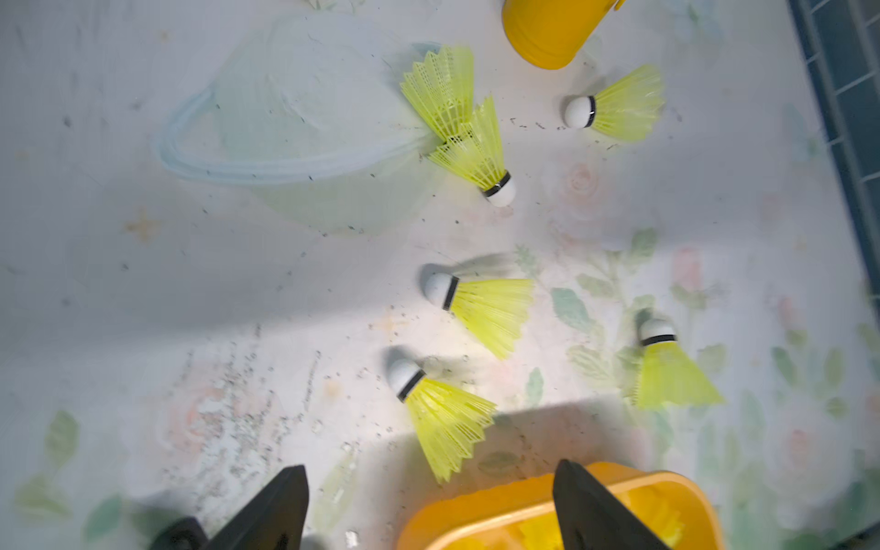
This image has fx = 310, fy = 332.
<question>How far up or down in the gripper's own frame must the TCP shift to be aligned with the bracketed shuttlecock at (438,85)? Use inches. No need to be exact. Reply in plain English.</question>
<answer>For the arm to point straight at the bracketed shuttlecock at (438,85), its up/down shift in the tool frame is 5in up.</answer>
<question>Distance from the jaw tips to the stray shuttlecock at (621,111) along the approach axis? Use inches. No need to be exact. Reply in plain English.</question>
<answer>Counting only the direction the gripper points, the stray shuttlecock at (621,111) is ahead of the jaw tips by 11in.</answer>
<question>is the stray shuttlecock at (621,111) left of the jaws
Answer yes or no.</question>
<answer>no</answer>
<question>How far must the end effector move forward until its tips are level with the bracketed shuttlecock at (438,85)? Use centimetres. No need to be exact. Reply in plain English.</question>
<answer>The remaining forward travel before the fingers are even with the bracketed shuttlecock at (438,85) is 23cm.</answer>
